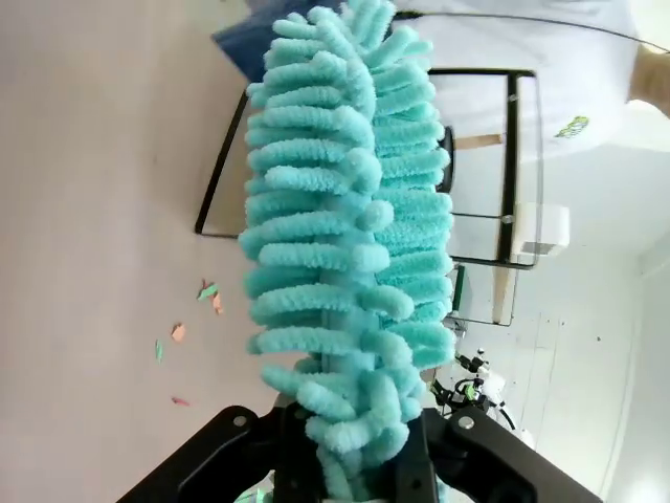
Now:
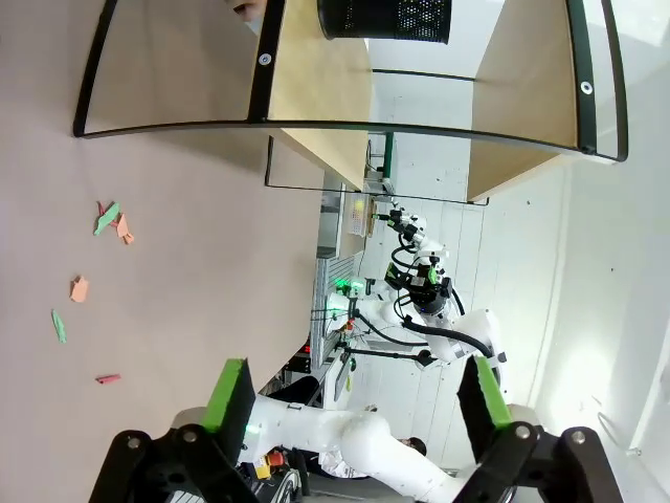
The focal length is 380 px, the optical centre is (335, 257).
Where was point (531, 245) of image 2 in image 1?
[599, 382]
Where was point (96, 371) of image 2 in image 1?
[175, 393]
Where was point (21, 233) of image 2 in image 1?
[151, 283]
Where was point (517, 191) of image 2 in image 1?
[588, 327]
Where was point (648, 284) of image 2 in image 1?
out of view
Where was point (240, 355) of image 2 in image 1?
hidden
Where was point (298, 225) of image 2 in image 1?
hidden
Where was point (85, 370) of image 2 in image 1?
[167, 388]
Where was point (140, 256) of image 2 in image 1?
[225, 325]
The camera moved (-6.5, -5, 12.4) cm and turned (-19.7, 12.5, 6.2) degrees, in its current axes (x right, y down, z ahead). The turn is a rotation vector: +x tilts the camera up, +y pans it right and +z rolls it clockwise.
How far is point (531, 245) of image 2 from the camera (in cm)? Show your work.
In image 1: (599, 382)
Lens distortion: too large to triangulate
Depth ≈ 334.2 cm
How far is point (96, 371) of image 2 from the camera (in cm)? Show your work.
In image 1: (175, 393)
Lens distortion: too large to triangulate
Depth ≈ 27.3 cm
